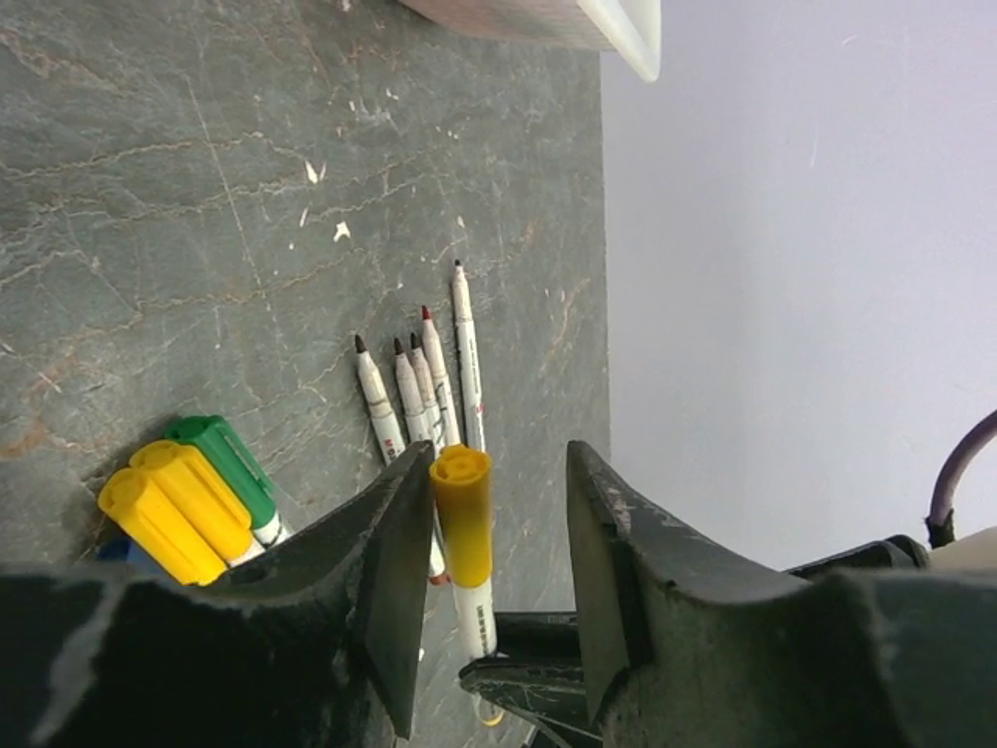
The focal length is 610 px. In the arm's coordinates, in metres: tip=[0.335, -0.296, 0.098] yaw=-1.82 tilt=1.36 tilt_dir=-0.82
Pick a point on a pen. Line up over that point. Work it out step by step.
Pen: at (461, 296)
Where the gripper would land: (249, 449)
Offset right in the image ≈ 0.147 m
Offset up in the image ≈ 0.075 m
Image right, in the arm's axes = (cos(yaw), sin(yaw)) = (cos(-1.82), sin(-1.82)) = (-0.247, -0.969)
Image up, in the arm's axes = (-sin(yaw), cos(yaw)) = (0.969, -0.247)
Move = offset right × image right + offset up × image up = 0.147 × (-0.247, -0.969) + 0.075 × (0.969, -0.247) = (0.036, -0.161) m
Goal = tip + move = (0.335, -0.296) + (0.036, -0.161) = (0.371, -0.457) m
Distance to move = √(0.036² + (-0.161)²) = 0.165 m
Lined up already (within 0.02 m)? 0.165 ≥ 0.02, so no
